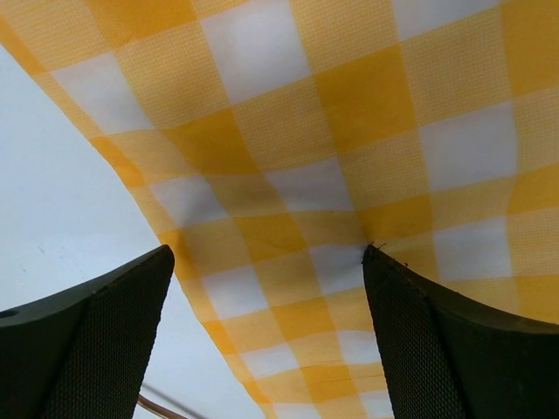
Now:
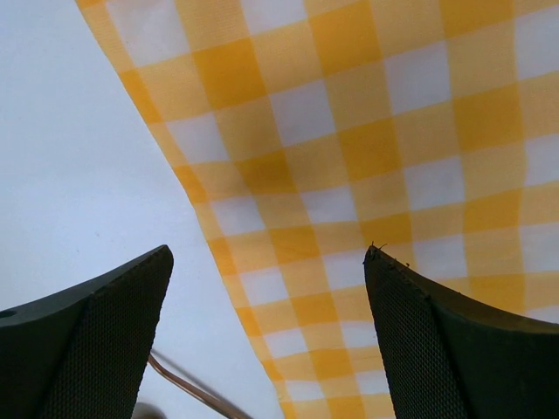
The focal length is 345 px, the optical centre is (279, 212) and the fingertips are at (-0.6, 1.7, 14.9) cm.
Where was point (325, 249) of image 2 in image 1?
[313, 241]
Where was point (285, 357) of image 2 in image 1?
[270, 376]
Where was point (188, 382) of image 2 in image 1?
[171, 410]
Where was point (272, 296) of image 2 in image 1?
[248, 303]
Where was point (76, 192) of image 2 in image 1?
out of view
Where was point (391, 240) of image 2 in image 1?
[402, 232]
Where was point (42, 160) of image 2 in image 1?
out of view
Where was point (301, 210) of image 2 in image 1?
[274, 195]
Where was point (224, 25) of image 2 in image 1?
out of view
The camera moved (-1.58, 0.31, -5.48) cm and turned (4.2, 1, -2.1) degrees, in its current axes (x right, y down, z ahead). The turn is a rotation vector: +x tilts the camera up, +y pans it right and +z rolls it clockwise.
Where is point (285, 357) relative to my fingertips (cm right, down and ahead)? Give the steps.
In image 1: (270, 376)
Lens distortion: small
Corrected for the turn = (270, 376) rotated by (-4.2, -1, 2.1) degrees = (257, 408)
Parallax in y = 408 - 357 = 51 px
Pixels from centre = 408 - 212 = 196 px
Depth = (focal length * move down - pixels from centre * move ahead) / parallax = (345 * 0.31 - 196 * (-5.48)) / 51 = (106.95 - (-1074.08)) / 51 = 1181.03 / 51 = 23.2 cm
Right of the camera = (x - centre x) * depth / focal length = (285 - 279) * 23.2 / 345 = 0.4 cm
Down from the camera = (y - centre y) * depth / focal length = (357 - 212) * 23.2 / 345 = 9.8 cm
From the fingertips = (right, down, depth) - fingertips = (0.4, 9.8, 23.2) - (-0.6, 1.7, 14.9) = (1.0, 8.1, 8.3) cm
Between the fingers? no
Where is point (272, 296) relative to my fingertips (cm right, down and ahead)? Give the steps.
In image 1: (248, 303)
Lens distortion: small
Corrected for the turn = (248, 303) rotated by (-4.2, -1, 2.1) degrees = (237, 329)
Parallax in x = 237 - 272 = -35 px
Pixels from centre = 237 - 279 = -42 px
Depth = (focal length * move right - pixels from centre * move ahead) / parallax = (345 * (-1.58) - (-42) * (-5.48)) / (-35) = (-545.1 - 230.16) / (-35) = -775.26 / (-35) = 22.2 cm
Right of the camera = (x - centre x) * depth / focal length = (272 - 279) * 22.2 / 345 = -0.5 cm
Down from the camera = (y - centre y) * depth / focal length = (296 - 212) * 22.2 / 345 = 5.4 cm
From the fingertips = (right, down, depth) - fingertips = (-0.5, 5.4, 22.2) - (-0.6, 1.7, 14.9) = (0.1, 3.7, 7.3) cm
Between the fingers? no
